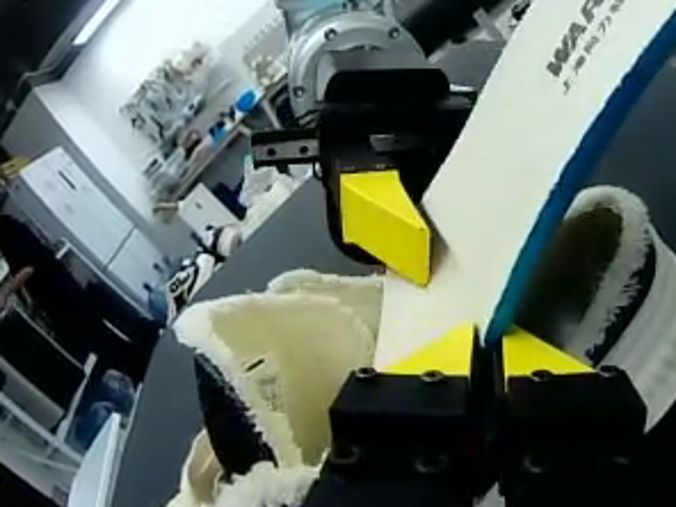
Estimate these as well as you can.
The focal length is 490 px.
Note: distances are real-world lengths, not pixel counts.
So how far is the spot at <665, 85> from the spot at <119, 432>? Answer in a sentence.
As the crow flies, the spot at <665, 85> to the spot at <119, 432> is 0.923 meters.
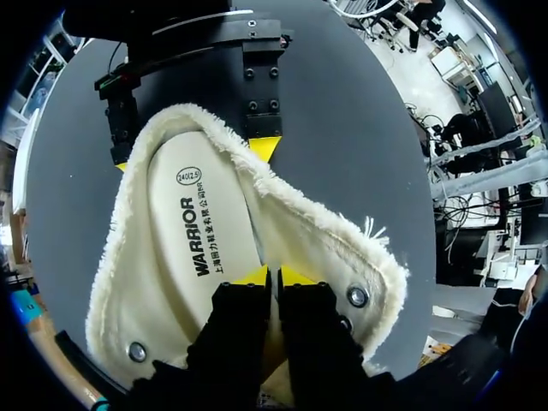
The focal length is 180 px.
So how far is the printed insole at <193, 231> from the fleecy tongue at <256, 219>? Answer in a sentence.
As the crow flies, the printed insole at <193, 231> to the fleecy tongue at <256, 219> is 0.041 meters.
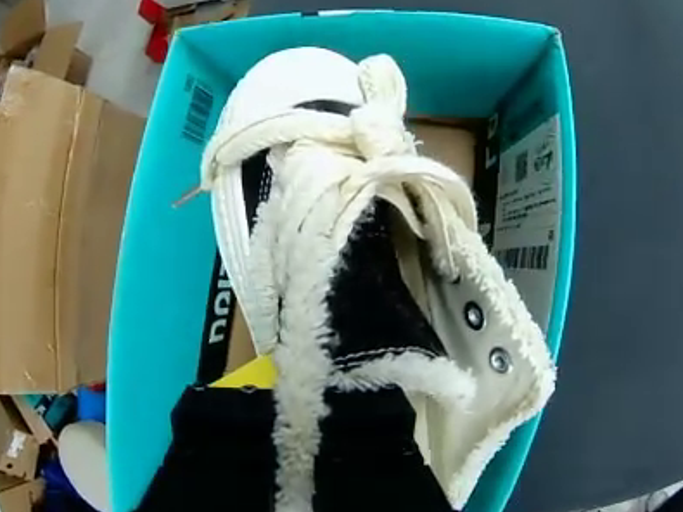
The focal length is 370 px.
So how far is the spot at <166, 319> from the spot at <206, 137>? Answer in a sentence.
As the crow flies, the spot at <166, 319> to the spot at <206, 137> is 0.122 meters.
